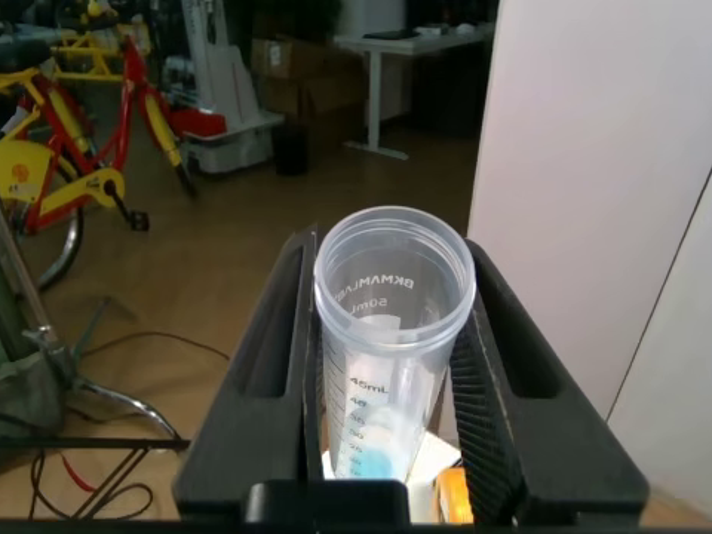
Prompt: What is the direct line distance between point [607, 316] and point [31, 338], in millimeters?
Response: around 1386 millimeters

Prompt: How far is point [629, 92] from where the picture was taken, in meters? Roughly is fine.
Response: around 0.79 meters

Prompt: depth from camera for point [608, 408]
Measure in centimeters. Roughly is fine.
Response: around 116 centimeters

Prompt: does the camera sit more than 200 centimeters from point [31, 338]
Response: nope

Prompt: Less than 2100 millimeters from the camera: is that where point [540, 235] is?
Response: yep

